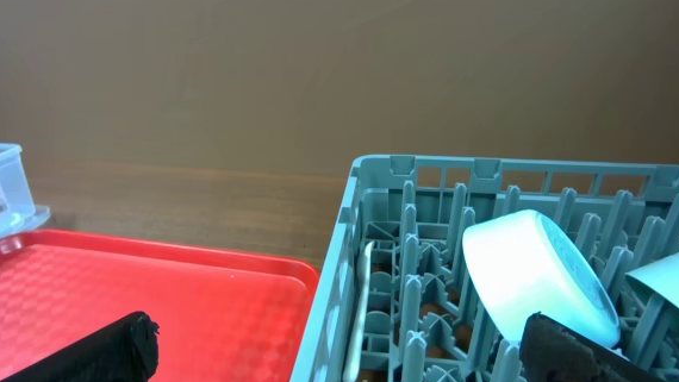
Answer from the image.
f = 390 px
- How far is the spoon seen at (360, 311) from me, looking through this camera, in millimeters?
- 317 millimeters
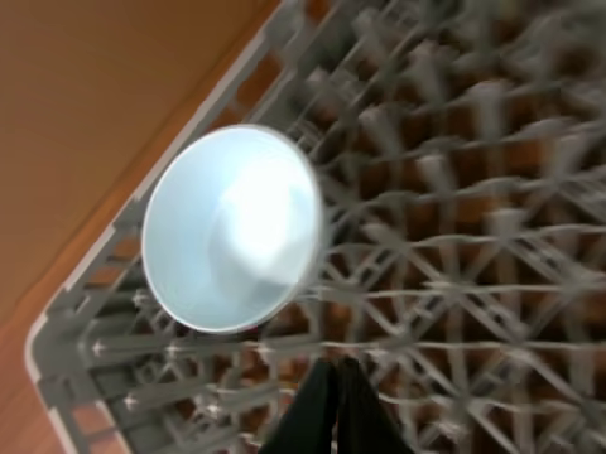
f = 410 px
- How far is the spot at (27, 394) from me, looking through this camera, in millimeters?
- 491 millimeters
